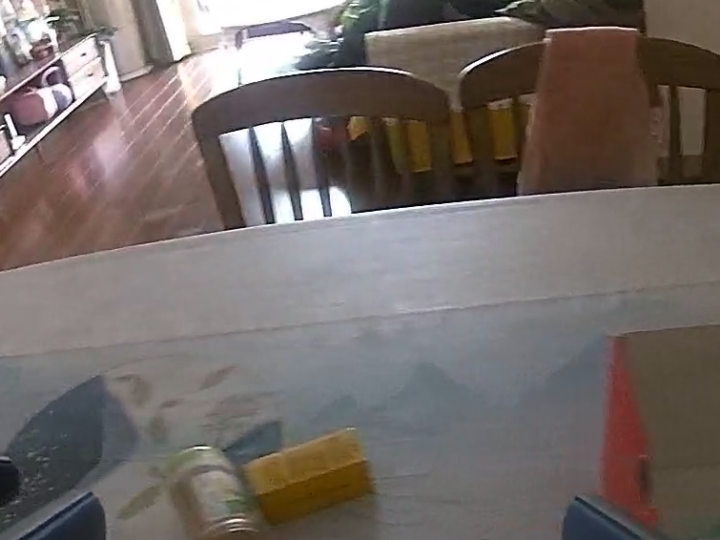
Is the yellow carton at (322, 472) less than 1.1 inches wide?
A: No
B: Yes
A
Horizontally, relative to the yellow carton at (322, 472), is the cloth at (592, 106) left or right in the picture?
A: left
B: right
B
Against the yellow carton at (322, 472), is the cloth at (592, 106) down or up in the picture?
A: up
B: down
A
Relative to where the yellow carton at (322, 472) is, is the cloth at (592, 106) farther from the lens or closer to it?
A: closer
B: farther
B
